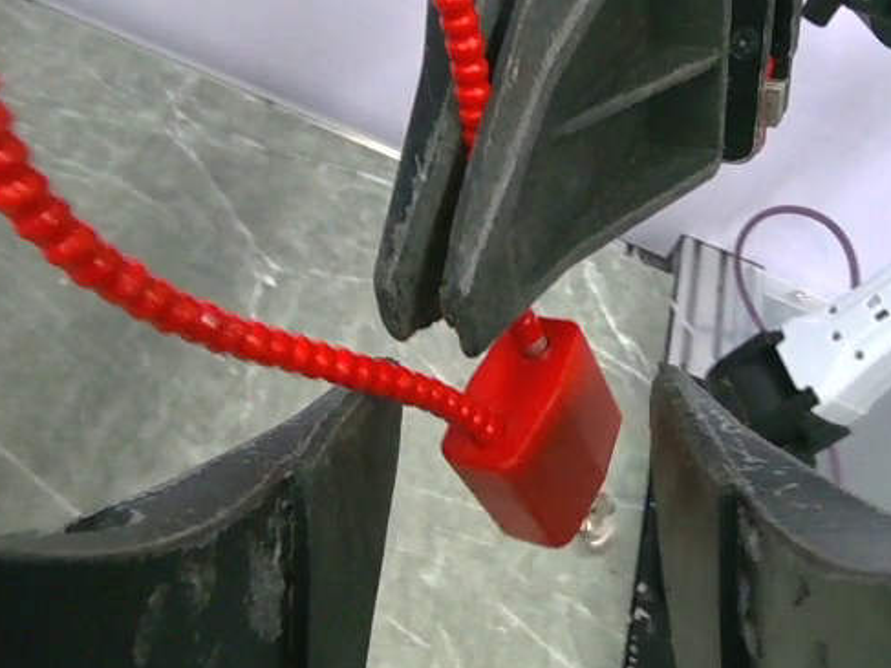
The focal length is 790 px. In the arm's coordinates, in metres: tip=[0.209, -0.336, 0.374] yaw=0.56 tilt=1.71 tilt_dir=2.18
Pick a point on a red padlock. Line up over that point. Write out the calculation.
Red padlock: at (531, 474)
Going straight down, the gripper lands at: (527, 375)
Offset right in the picture ≈ 0.002 m
Offset up in the picture ≈ -0.020 m
Picture right, in the arm's axes = (cos(yaw), sin(yaw)) = (cos(0.56), sin(0.56)) = (0.847, 0.531)
Picture up, in the arm's axes = (-sin(yaw), cos(yaw)) = (-0.531, 0.847)
Move = offset right × picture right + offset up × picture up = 0.002 × (0.847, 0.531) + (-0.020) × (-0.531, 0.847) = (0.012, -0.016) m
Goal = tip + move = (0.209, -0.336) + (0.012, -0.016) = (0.221, -0.352) m
Distance to move = √(0.012² + (-0.016)²) = 0.02000 m
Lined up already (within 0.02 m)? 0.02000 ≥ 0.02, so no
